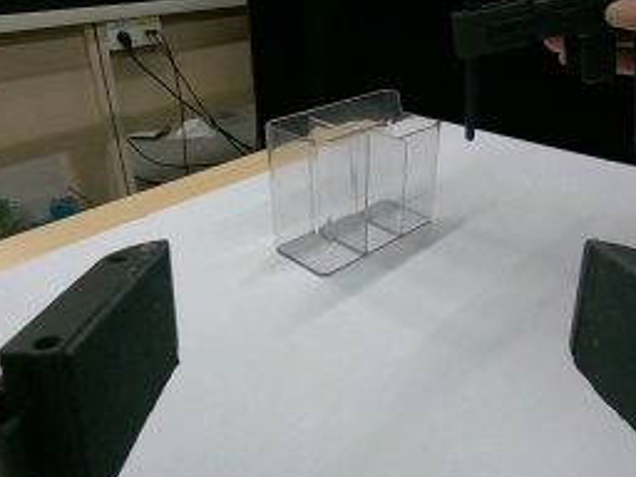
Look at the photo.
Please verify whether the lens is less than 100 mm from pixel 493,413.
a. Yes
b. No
b. No
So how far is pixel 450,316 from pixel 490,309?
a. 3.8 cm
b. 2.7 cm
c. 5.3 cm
b. 2.7 cm
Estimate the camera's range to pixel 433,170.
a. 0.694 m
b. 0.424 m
b. 0.424 m
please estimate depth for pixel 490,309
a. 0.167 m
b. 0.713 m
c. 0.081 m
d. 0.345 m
d. 0.345 m
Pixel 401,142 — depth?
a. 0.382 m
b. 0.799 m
a. 0.382 m
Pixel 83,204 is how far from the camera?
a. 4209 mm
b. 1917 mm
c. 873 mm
b. 1917 mm
